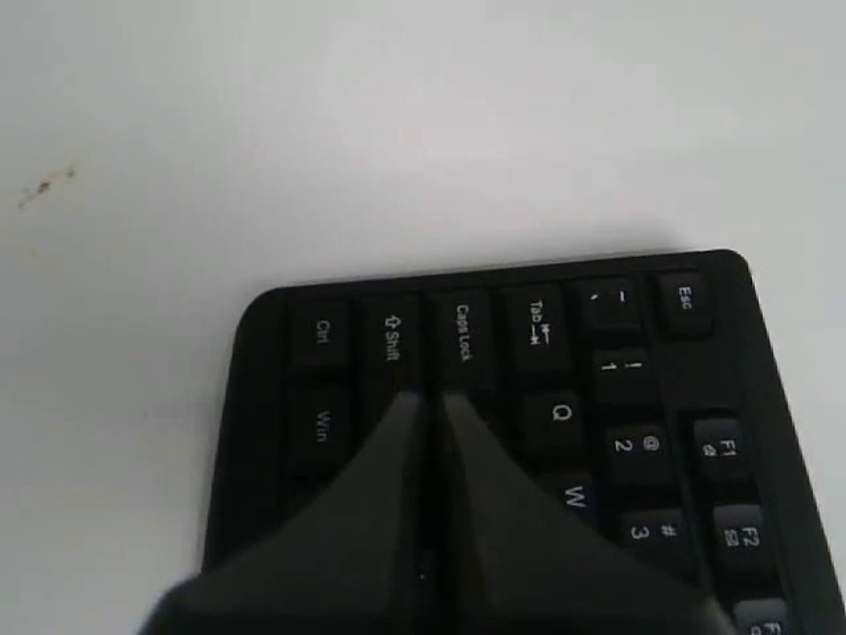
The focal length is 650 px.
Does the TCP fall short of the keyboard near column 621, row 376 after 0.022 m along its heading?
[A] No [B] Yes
B
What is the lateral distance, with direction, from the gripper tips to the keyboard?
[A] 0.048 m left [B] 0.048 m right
B
